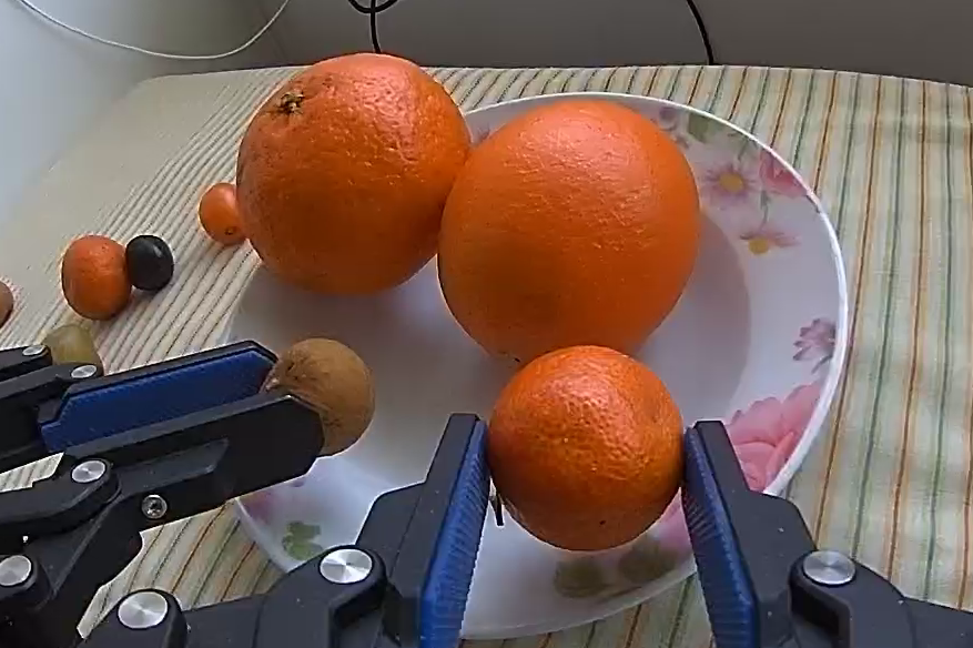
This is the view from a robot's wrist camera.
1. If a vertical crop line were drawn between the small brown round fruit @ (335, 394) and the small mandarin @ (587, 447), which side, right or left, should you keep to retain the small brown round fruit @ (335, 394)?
left
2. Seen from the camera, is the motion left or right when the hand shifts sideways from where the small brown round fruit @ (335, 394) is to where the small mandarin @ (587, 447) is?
right
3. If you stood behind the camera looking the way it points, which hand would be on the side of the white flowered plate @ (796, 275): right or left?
right
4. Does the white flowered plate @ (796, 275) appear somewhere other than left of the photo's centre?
yes
